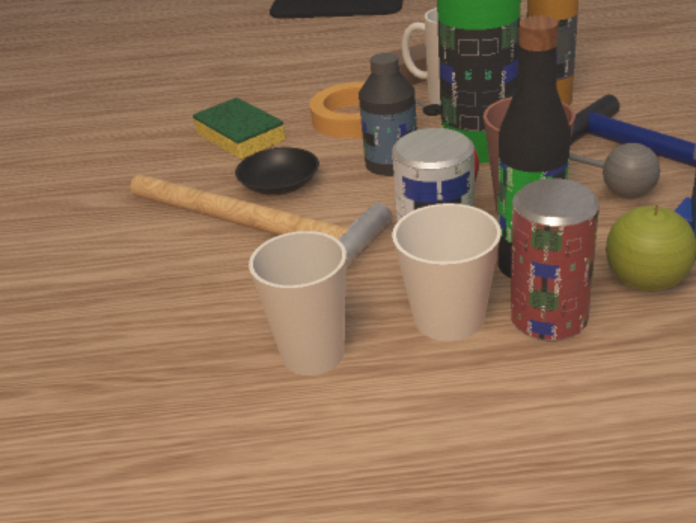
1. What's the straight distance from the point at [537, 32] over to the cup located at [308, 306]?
Around 27.2 centimeters.
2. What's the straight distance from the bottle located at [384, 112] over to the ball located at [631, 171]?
Around 26.2 centimeters.
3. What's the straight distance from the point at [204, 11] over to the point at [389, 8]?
Around 32.5 centimeters.
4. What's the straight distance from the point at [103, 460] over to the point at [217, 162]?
Around 45.2 centimeters.
